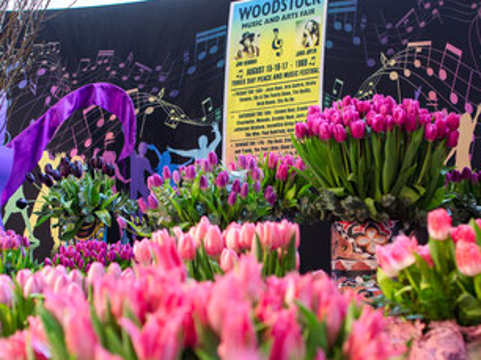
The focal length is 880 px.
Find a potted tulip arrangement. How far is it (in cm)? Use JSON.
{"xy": [374, 170], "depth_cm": 304.1}
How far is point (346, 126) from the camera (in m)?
3.07
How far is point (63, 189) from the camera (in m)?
4.33
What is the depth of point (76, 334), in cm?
197.1
